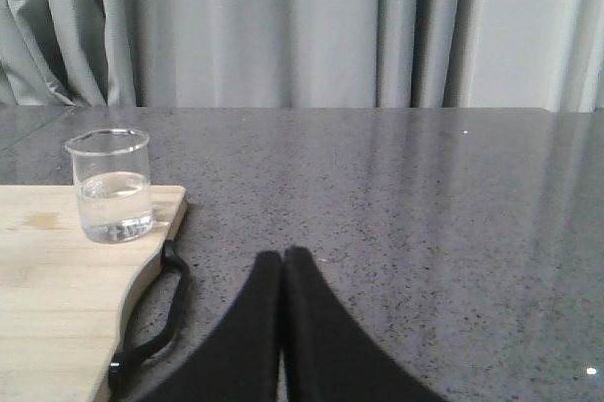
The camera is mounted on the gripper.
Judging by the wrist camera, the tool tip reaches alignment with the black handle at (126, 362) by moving down.
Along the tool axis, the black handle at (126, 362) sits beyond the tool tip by 7.3 centimeters.
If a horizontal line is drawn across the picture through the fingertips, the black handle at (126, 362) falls below it.
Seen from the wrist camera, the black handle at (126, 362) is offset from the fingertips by 7.1 centimeters to the left.
